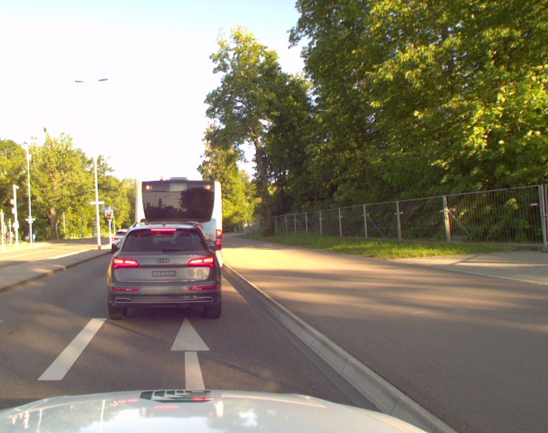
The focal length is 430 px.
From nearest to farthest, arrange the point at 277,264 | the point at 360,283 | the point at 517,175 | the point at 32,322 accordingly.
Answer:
the point at 32,322, the point at 360,283, the point at 277,264, the point at 517,175

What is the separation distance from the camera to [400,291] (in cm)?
868

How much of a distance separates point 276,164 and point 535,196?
100ft

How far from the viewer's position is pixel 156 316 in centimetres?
636

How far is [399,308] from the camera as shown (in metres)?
7.11

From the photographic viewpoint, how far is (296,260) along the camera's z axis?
15.9 meters

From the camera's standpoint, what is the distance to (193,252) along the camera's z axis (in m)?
6.70

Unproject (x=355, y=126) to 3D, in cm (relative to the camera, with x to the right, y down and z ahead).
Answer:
(478, -566, 3010)

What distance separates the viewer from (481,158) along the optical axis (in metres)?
18.4

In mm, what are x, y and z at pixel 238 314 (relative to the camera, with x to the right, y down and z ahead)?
(-674, 1697, 7652)

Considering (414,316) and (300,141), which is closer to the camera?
(414,316)

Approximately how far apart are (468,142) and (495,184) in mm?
2646

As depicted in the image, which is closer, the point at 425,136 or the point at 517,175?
the point at 517,175

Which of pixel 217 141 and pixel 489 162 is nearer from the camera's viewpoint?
pixel 489 162

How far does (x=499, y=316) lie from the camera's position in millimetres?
6573

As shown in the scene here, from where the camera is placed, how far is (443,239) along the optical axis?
18.1 meters

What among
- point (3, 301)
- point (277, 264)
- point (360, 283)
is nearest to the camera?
point (3, 301)

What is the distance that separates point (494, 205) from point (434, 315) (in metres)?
12.8

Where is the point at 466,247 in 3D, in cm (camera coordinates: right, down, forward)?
(608, 105, 1645)

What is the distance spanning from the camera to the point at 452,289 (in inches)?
351

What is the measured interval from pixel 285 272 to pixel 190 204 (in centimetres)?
325

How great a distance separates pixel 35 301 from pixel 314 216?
94.3 ft

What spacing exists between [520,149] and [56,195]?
60472 millimetres
